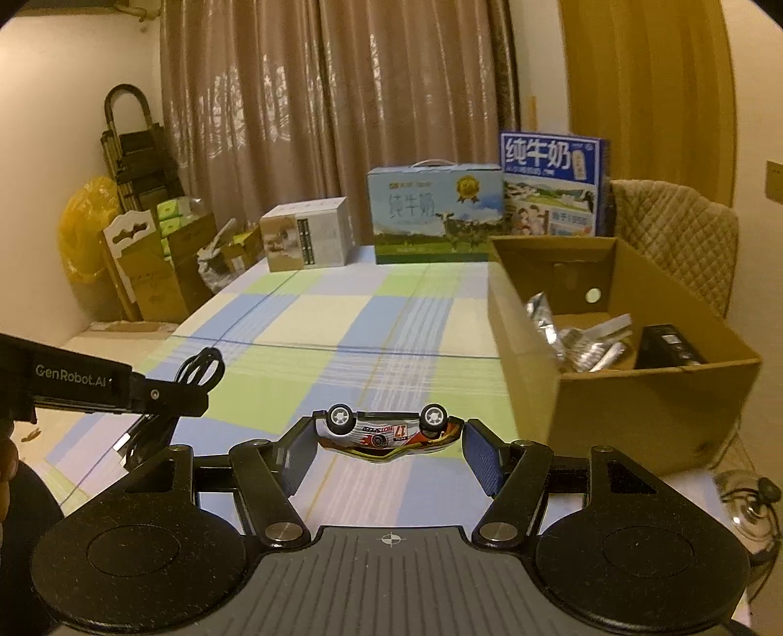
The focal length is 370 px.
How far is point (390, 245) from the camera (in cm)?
75.2
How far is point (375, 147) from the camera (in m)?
1.502
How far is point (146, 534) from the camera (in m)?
0.048
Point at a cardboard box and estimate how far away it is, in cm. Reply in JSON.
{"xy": [430, 213], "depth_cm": 70.4}
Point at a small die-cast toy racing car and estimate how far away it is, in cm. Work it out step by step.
Pixel: (371, 436)
Opposite edges: (317, 432), (461, 432)
Apparent span = 461 - 317 = 144 px
Physical span ≈ 5.3 cm
Depth = focal length * physical span / apparent span = 370 * 5.3 / 144 = 13.6 cm
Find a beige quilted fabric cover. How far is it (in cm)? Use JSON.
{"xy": [689, 235], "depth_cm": 62.5}
